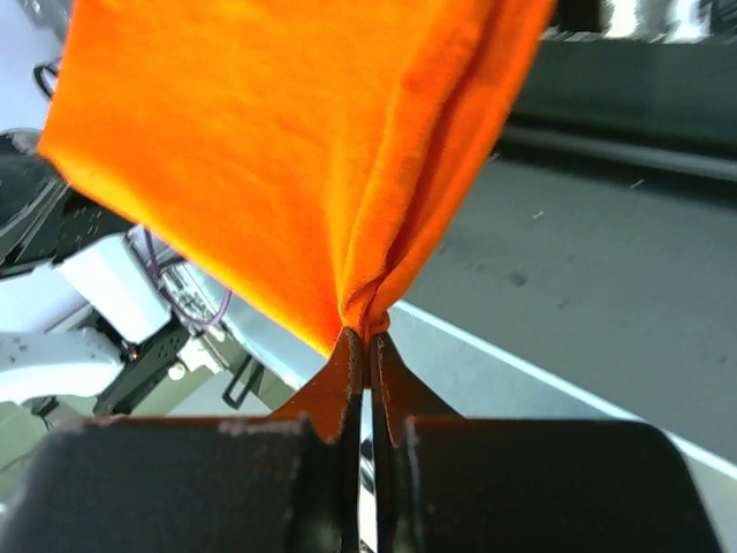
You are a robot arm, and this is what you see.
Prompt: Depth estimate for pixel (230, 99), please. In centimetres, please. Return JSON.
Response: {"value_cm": 17.8}

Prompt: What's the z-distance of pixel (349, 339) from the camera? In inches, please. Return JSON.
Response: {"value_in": 5.3}

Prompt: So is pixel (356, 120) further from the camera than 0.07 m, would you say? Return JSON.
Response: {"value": true}

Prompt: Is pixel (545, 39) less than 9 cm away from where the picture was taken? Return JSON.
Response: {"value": false}

